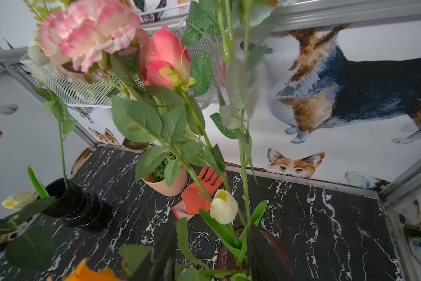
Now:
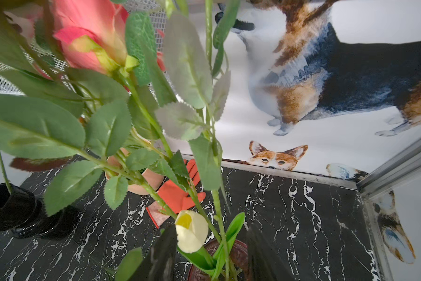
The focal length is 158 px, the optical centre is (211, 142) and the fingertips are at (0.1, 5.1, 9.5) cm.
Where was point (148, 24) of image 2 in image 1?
[209, 58]
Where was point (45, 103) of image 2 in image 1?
[147, 106]
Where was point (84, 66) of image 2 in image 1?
[158, 84]
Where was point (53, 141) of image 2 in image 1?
[146, 130]
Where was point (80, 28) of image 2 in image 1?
[163, 61]
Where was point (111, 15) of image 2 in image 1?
[180, 52]
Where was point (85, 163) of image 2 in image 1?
[158, 147]
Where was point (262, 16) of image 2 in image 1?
[279, 42]
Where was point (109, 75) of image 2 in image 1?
[173, 89]
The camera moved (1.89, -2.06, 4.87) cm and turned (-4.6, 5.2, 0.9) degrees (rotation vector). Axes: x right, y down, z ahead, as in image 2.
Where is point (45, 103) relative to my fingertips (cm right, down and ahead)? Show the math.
Same point in image 1: (147, 106)
Lens distortion: small
Corrected for the turn = (147, 106) rotated by (4.6, -5.2, -0.9) degrees = (127, 92)
Shift in x = 127 − 45 = 82 px
Pixels from centre = 127 − 211 = -84 px
Depth = (focal length × move right − pixels from centre × move ahead) / shift = (158 × 1.89 − (-84) × 4.87) / 82 = (298.62 − (-409.08)) / 82 = 707.7 / 82 = 8.6 cm
Right of the camera = (x − centre x) × depth / focal length = (45 − 211) × 8.6 / 158 = -9.0 cm
Down from the camera = (y − centre y) × depth / focal length = (103 − 142) × 8.6 / 158 = -2.1 cm
From the fingertips = (right, down, depth) − fingertips = (-9.0, -2.1, 8.6) − (0.1, 5.1, 9.5) = (-9.1, -7.2, -0.9) cm
Is that point where the fingertips would close? no
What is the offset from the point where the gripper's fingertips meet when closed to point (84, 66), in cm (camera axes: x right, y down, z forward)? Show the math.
Same point in image 1: (158, 84)
Lens distortion: small
Corrected for the turn = (158, 84) rotated by (4.6, -5.2, -0.9) degrees = (138, 68)
Shift in x = 138 − 84 = 54 px
Pixels from centre = 138 − 211 = -73 px
Depth = (focal length × move right − pixels from centre × move ahead) / shift = (158 × 1.89 − (-73) × 4.87) / 54 = (298.62 − (-355.51)) / 54 = 654.13 / 54 = 12.1 cm
Right of the camera ≈ -9.7 cm
Down from the camera ≈ -5.4 cm
From the fingertips = (right, down, depth) − fingertips = (-9.7, -5.4, 12.1) − (0.1, 5.1, 9.5) = (-9.8, -10.5, 2.6) cm
Is that point where the fingertips would close? no
